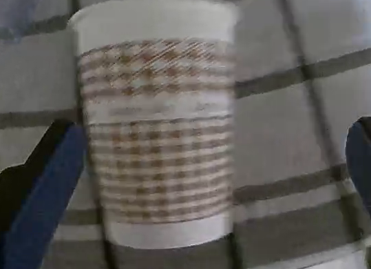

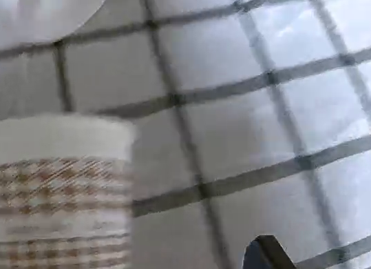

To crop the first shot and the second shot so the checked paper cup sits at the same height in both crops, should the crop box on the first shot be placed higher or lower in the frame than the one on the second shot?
Higher.
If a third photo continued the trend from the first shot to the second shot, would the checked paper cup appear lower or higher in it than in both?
Lower.
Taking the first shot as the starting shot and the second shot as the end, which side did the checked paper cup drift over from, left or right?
Right.
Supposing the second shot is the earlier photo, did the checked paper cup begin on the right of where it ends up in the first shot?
No.
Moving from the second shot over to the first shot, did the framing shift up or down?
Down.
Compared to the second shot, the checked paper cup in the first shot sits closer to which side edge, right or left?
Right.
